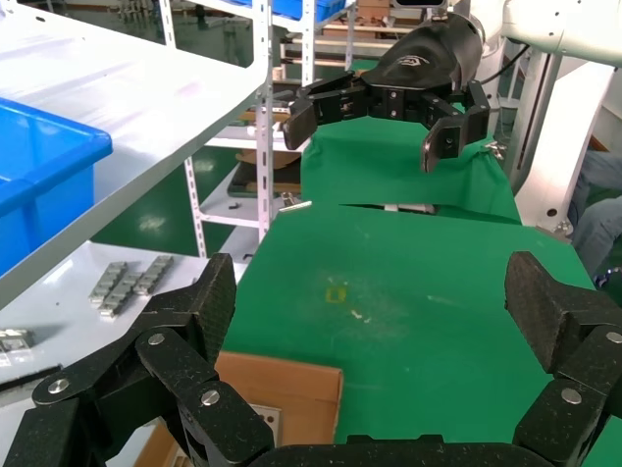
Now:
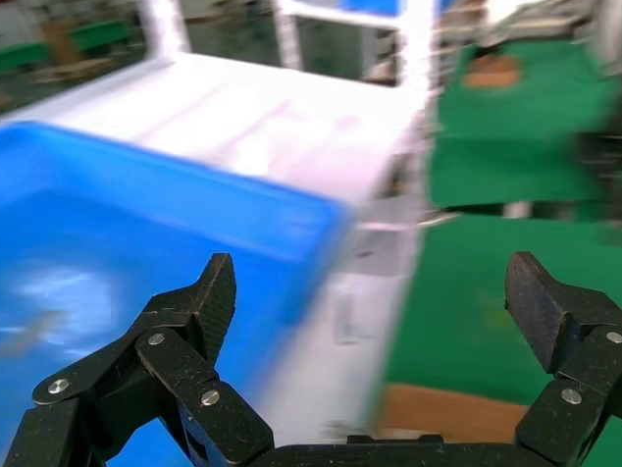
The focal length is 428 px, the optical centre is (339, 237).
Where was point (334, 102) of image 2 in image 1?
[178, 71]
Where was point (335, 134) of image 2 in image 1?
[167, 97]
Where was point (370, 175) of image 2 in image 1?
[191, 136]
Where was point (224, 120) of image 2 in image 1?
[48, 71]
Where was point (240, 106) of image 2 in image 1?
[73, 61]
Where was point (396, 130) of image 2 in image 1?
[232, 101]
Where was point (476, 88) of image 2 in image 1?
hidden
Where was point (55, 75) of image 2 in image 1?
out of view
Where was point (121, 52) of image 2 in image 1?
out of view
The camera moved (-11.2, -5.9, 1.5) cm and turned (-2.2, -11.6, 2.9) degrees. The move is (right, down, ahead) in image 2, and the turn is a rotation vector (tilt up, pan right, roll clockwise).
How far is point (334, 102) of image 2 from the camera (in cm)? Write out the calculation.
Match in image 1: (178, 71)
Lens distortion: small
Without the rotation = (178, 71) rotated by (2.2, 11.6, -2.9) degrees = (261, 67)
Parallax in x = 261 - 334 = -73 px
Pixels from centre = 261 - 339 = -78 px
Depth = (focal length * move right - pixels from centre * move ahead) / parallax = (428 * (-11.2) - (-78) * 1.5) / (-73) = (-4793.6 - (-117)) / (-73) = -4676.6 / (-73) = 64.1 cm
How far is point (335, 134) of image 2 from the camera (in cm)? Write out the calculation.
Match in image 1: (167, 97)
Lens distortion: small
Without the rotation = (167, 97) rotated by (2.2, 11.6, -2.9) degrees = (253, 94)
Parallax in x = 253 - 335 = -82 px
Pixels from centre = 253 - 339 = -86 px
Depth = (focal length * move right - pixels from centre * move ahead) / parallax = (428 * (-11.2) - (-86) * 1.5) / (-82) = (-4793.6 - (-129)) / (-82) = -4664.6 / (-82) = 56.9 cm
